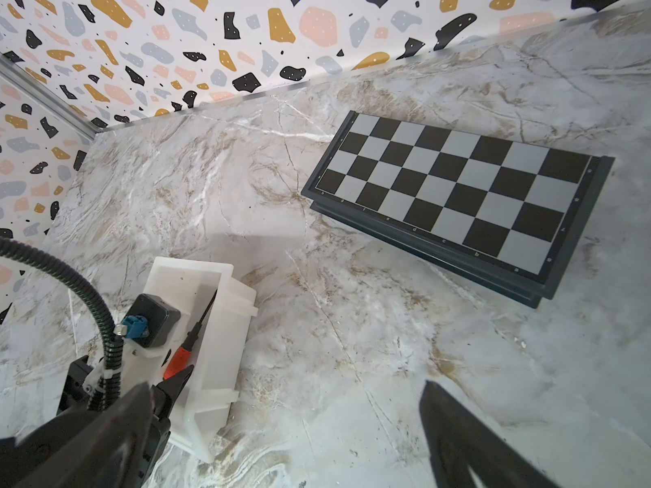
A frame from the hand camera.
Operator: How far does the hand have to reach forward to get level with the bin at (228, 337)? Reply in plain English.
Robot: 15.9 cm ahead.
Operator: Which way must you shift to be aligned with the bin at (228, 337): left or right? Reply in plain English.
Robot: Left, no doubt.
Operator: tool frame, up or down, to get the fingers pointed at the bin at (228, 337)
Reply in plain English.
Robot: Move the gripper down.
